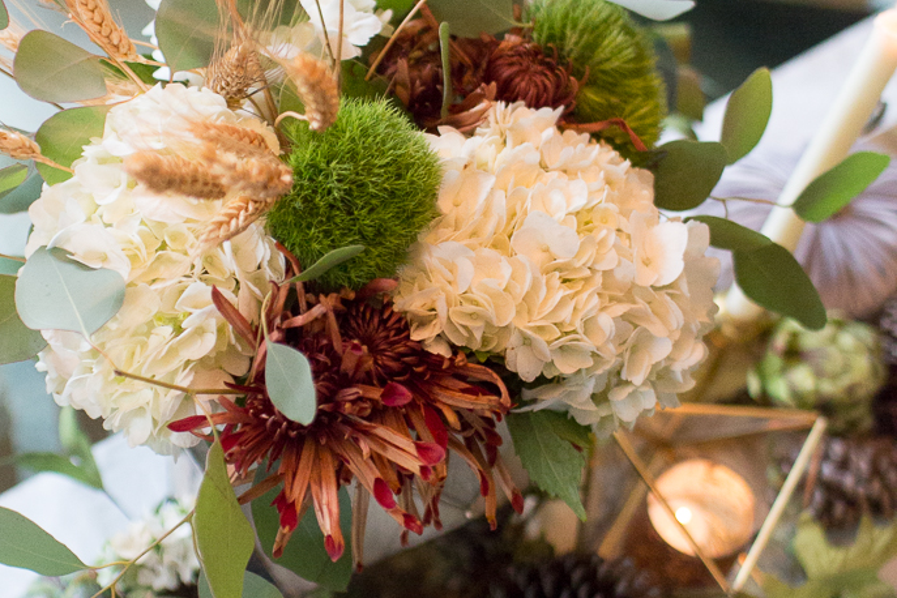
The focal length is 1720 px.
Depth estimate for the green trick dianthus ball at (358, 192), please. In millimetres, please. 665 millimetres
The spot at (176, 411) from the green trick dianthus ball at (358, 192), distance? In millimetres, please. 115 millimetres
what's the real distance the spot at (179, 371) to the spot at (332, 406)
In millimetres, please. 63 millimetres
the depth at the spot at (332, 406)? In millimetres, please. 667 millimetres
Tell me the distance between the camera and the spot at (179, 371). In millimetres, please. 678 millimetres
